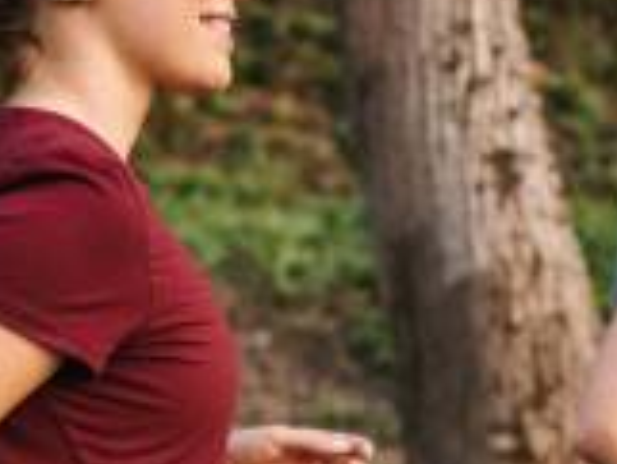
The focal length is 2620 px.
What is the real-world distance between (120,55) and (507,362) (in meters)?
4.24

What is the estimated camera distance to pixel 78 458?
8.47 ft

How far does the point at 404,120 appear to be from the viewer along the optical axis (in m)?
7.04

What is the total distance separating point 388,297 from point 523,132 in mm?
593

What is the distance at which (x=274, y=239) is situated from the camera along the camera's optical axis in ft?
37.2

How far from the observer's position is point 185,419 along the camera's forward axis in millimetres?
2658

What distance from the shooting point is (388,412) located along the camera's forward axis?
368 inches

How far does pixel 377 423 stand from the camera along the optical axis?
9.17 meters

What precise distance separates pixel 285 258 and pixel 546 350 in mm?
4019

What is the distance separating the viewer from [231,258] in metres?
11.1

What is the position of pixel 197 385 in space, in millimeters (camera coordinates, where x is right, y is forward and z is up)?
(-111, 2654, -154)

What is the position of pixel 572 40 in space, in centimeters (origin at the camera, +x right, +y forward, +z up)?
(144, 1423, 104)

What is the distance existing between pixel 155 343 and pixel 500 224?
14.4 feet

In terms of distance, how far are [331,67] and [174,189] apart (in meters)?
1.53

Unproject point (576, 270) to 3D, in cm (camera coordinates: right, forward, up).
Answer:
(72, 704, -10)

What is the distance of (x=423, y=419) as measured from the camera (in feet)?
23.3

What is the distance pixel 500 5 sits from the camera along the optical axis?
279 inches
